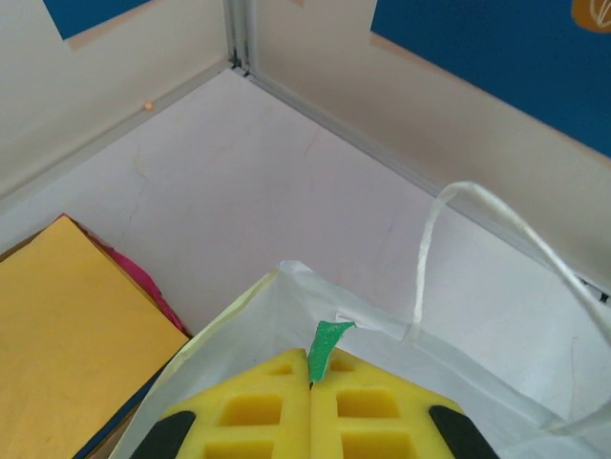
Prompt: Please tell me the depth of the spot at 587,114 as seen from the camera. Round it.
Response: ~41cm

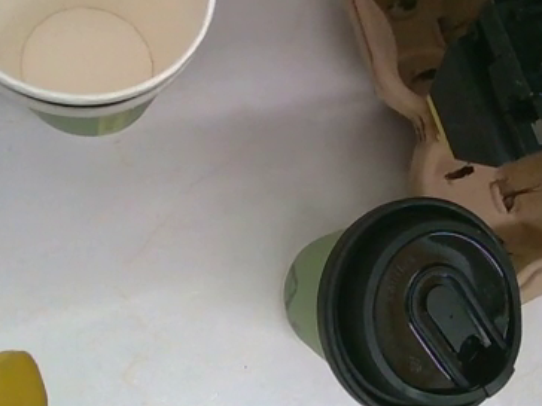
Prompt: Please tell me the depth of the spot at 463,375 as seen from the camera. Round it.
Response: ~22cm

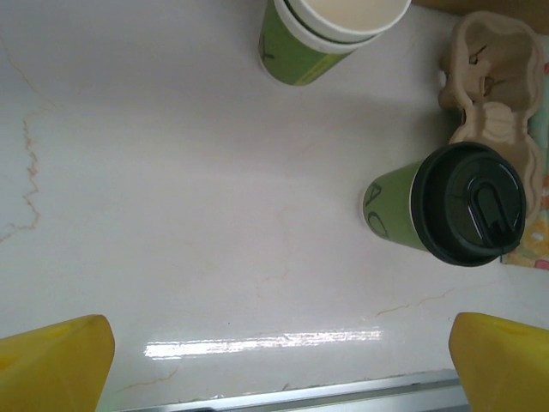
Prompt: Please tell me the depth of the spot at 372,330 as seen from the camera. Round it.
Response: ~34cm

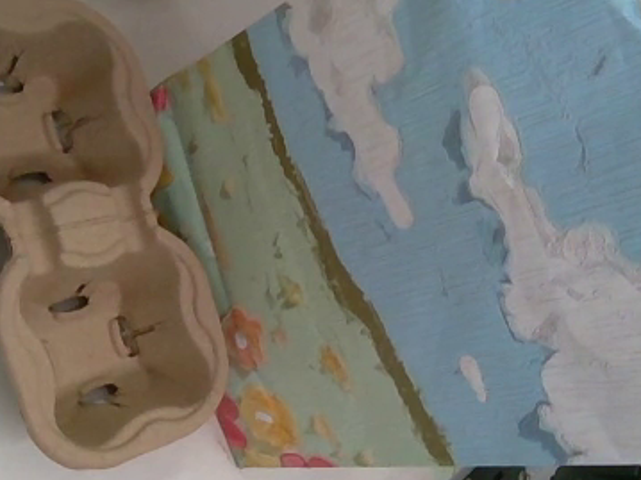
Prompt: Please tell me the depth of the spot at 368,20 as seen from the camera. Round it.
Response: ~26cm

